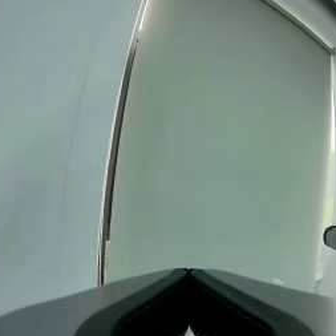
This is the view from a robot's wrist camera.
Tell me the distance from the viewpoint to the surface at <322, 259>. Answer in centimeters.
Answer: 108.8 cm or so.
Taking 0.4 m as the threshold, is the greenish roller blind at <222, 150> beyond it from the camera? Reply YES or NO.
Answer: YES
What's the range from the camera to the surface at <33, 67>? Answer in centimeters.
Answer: Looks like 47.8 cm.
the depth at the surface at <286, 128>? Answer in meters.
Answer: About 0.984 m.
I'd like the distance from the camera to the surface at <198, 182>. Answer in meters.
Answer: The camera is 0.793 m from the surface at <198, 182>.
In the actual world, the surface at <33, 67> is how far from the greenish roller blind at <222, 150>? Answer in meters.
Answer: The distance is about 0.733 m.
